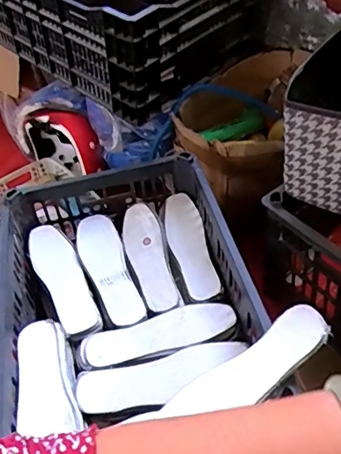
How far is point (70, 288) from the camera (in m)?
0.807
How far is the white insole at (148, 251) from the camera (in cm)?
83.8
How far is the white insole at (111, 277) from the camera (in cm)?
82.1
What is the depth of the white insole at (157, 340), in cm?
73.1
